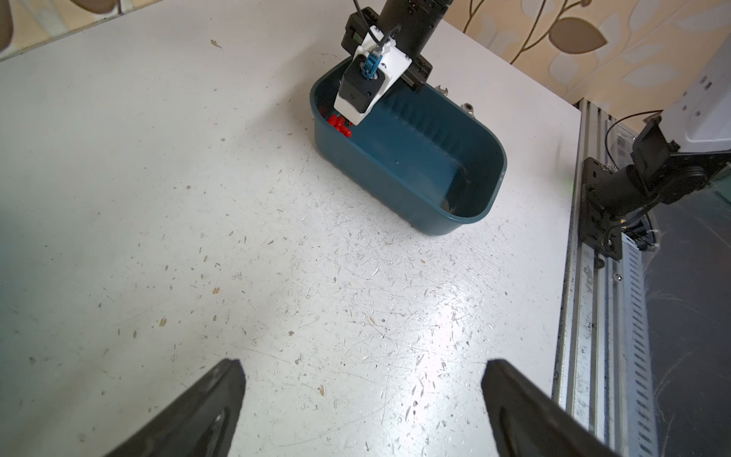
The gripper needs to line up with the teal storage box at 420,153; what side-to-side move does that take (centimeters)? right: 8.3
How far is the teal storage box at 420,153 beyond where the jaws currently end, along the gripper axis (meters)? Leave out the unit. 0.325
